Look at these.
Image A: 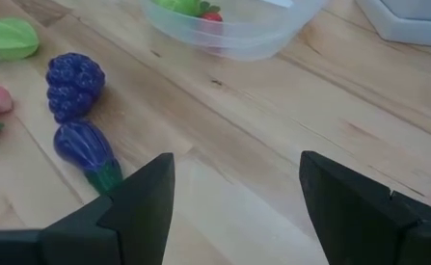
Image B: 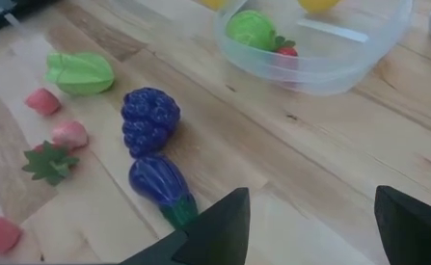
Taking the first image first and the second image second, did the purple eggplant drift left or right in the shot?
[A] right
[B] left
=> A
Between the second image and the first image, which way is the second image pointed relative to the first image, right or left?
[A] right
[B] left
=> B
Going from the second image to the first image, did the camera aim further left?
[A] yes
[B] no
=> B
